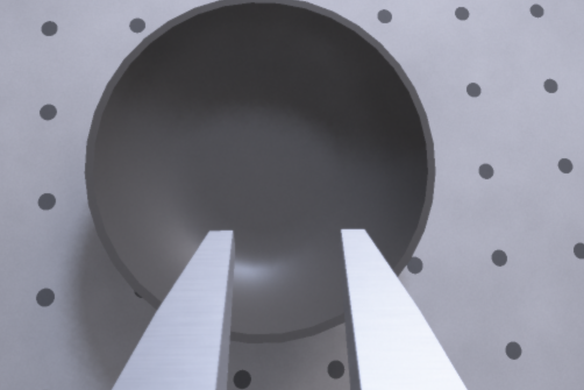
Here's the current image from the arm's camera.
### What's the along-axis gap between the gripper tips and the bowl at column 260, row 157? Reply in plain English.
Approx. 0.067 m.

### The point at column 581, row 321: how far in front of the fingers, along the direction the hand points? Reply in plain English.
0.020 m forward.

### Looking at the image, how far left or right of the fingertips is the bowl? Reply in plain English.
Looks like 0.011 m left.

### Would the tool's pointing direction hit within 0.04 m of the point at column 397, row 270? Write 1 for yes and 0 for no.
0

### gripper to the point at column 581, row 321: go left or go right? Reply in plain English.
Right, as far as I can tell.

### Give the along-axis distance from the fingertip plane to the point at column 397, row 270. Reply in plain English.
That'd be 0.017 m.

